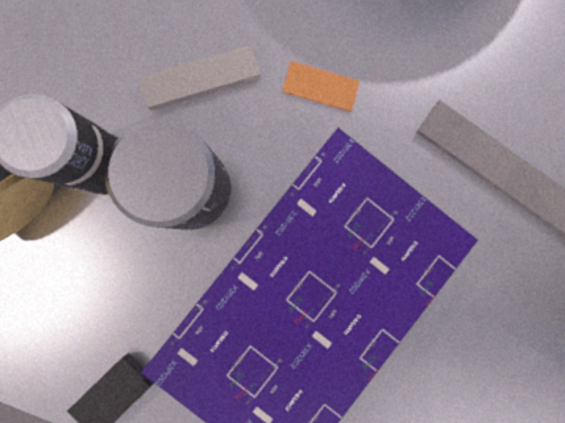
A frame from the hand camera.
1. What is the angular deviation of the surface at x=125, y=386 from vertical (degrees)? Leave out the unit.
90
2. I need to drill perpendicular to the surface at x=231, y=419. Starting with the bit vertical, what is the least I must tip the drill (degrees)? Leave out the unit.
0
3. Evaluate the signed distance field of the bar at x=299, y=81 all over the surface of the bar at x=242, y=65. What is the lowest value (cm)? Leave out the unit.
2.2
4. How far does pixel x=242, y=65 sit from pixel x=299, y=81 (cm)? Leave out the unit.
5.2
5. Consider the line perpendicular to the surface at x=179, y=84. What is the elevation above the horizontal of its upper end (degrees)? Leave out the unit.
90
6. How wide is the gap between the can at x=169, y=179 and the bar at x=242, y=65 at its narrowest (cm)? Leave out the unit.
3.9
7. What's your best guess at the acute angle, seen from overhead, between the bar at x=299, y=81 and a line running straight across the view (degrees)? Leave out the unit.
15
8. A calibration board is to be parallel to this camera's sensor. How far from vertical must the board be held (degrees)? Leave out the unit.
87
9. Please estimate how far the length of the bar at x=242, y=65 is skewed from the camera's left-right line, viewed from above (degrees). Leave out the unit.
18
